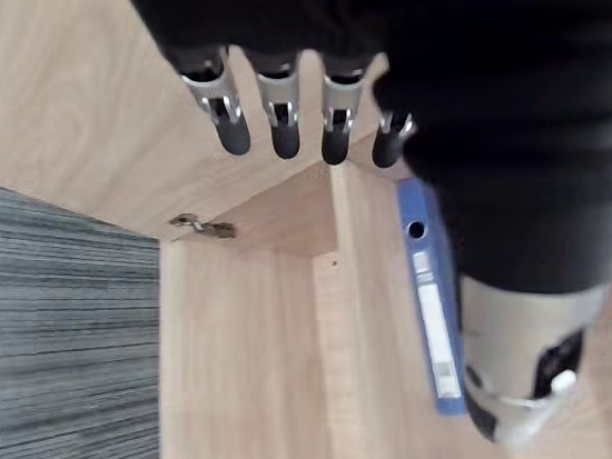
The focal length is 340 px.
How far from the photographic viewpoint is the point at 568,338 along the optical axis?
0.181ft

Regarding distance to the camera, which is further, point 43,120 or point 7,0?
point 43,120

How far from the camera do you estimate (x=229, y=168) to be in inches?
14.15

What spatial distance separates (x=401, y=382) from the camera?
0.314 meters

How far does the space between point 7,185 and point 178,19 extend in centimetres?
47.9

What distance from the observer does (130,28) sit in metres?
0.230

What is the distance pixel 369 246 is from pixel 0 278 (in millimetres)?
512

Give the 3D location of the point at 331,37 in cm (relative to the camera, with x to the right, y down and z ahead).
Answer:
(0.5, -3.5, 6.3)

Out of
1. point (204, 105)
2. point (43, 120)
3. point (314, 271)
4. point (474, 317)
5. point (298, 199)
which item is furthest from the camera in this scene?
point (314, 271)

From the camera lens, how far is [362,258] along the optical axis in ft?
1.085

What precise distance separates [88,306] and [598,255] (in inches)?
25.62

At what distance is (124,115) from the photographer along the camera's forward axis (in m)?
0.303

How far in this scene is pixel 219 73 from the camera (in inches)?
5.50

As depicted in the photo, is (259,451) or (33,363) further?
(259,451)

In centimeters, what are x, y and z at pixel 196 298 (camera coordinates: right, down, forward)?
(-18.0, 11.4, 56.7)

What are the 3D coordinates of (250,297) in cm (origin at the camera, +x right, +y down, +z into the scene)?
(-10.0, 12.4, 61.9)

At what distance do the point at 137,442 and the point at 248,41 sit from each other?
0.660 metres

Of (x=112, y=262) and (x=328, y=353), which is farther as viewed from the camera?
(x=328, y=353)

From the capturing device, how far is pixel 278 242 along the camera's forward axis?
585 millimetres

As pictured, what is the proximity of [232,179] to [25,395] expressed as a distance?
1.380 ft

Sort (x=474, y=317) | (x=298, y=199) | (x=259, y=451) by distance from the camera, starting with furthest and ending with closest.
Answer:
(x=259, y=451) → (x=298, y=199) → (x=474, y=317)

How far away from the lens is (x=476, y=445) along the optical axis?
387 mm
